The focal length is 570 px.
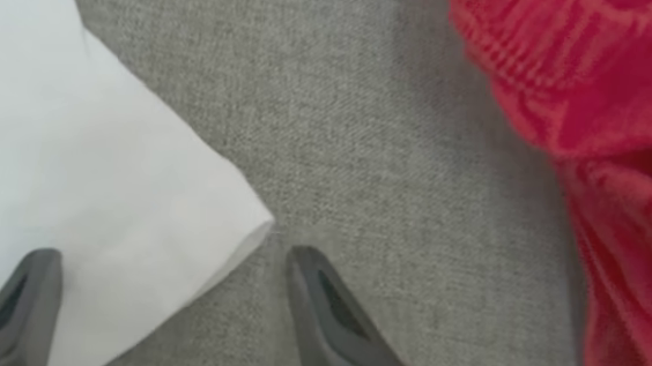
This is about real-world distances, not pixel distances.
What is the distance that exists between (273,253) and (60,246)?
0.04 meters

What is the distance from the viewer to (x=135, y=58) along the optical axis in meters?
0.11

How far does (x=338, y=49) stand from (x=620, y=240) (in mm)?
64

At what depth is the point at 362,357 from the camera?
81 millimetres

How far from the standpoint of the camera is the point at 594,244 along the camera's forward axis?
12.3 cm

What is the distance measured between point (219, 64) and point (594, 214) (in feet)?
0.25

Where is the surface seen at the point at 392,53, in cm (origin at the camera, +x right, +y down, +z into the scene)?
(1.4, -2.8, 13.3)

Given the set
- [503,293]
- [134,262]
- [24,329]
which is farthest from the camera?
[503,293]

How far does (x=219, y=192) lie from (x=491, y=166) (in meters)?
0.06

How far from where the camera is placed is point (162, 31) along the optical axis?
11.5 cm

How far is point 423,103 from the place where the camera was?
131 millimetres

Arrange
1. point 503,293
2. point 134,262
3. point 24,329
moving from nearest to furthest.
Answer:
point 24,329, point 134,262, point 503,293

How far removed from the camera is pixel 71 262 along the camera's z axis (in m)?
0.09

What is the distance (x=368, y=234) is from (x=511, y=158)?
38 mm

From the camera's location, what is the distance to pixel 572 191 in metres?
0.12

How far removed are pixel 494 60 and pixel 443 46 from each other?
3.8cm

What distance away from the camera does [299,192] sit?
0.11 m

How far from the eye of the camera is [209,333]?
0.10 metres

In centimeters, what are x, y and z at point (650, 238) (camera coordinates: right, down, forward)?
(5.1, 0.9, 10.3)

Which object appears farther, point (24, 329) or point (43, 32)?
point (43, 32)

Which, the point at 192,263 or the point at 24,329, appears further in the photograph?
the point at 192,263

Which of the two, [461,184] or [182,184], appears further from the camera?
[461,184]

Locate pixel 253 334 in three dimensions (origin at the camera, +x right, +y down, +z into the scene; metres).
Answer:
(-0.013, 0.028, 0.103)
